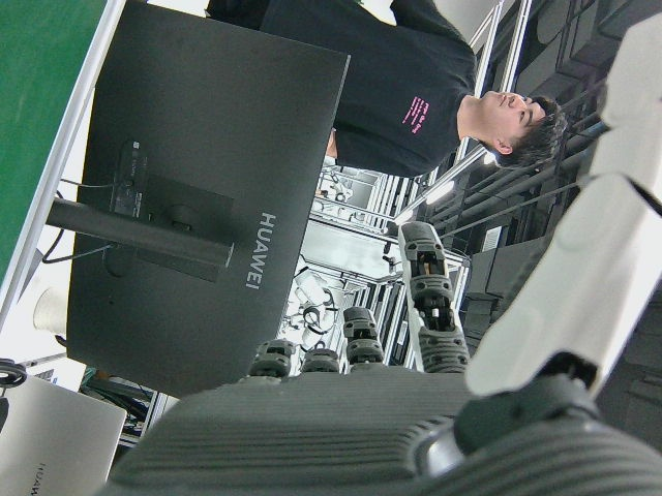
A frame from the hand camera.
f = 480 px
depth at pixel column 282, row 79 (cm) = 58.7
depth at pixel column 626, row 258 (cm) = 7.5
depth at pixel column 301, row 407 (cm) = 9.5
